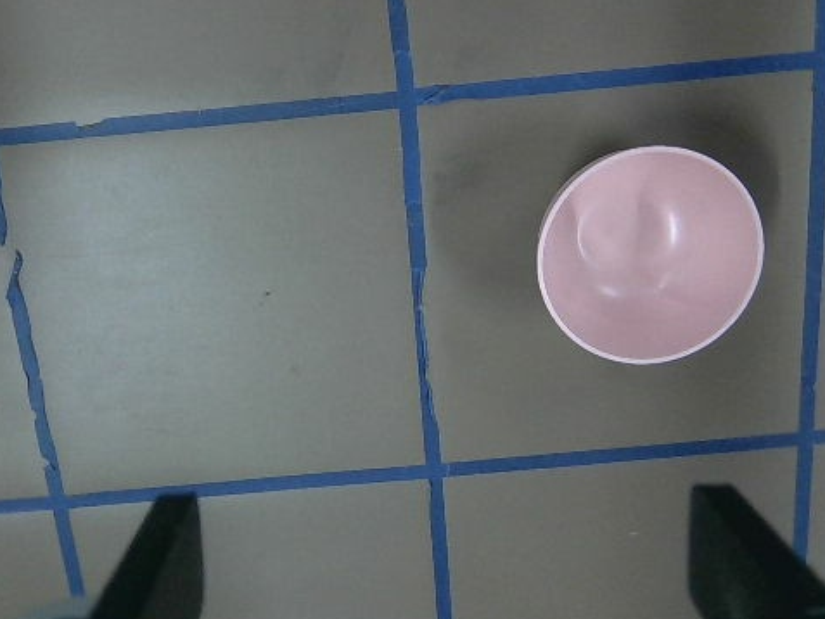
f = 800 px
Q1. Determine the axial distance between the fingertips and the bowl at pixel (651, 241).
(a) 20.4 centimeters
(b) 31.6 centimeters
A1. b

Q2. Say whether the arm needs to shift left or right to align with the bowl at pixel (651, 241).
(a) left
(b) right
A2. b

